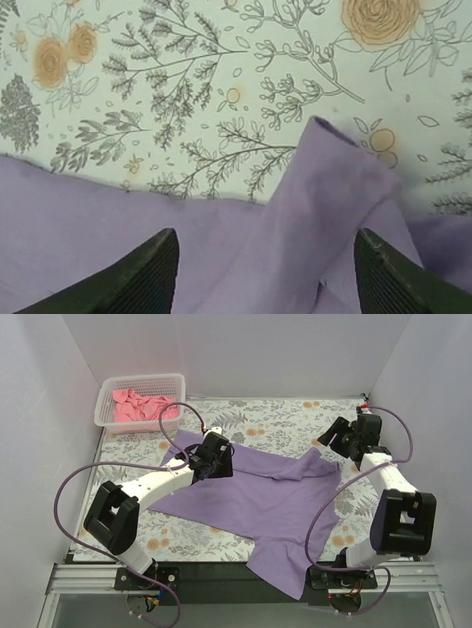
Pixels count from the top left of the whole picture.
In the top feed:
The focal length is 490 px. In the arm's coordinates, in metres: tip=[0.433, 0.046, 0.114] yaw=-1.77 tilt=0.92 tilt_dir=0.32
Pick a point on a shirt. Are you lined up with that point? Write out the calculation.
Shirt: at (325, 186)
Where the gripper would land if it went straight down: (366, 204)
Offset right in the image ≈ -0.016 m
Offset up in the image ≈ 0.008 m
Image right, in the arm's axes = (cos(yaw), sin(yaw)) = (cos(-1.77), sin(-1.77)) = (-0.198, -0.980)
Image up, in the arm's axes = (-sin(yaw), cos(yaw)) = (0.980, -0.198)
Move = offset right · image right + offset up · image up = -0.016 · (-0.198, -0.980) + 0.008 · (0.980, -0.198) = (0.011, 0.014) m
Goal = tip + move = (0.433, 0.046) + (0.011, 0.014) = (0.444, 0.060) m
Length of the move = √(0.011² + 0.014²) = 0.018 m
Lined up (within 0.02 m)? 0.018 < 0.02, so yes
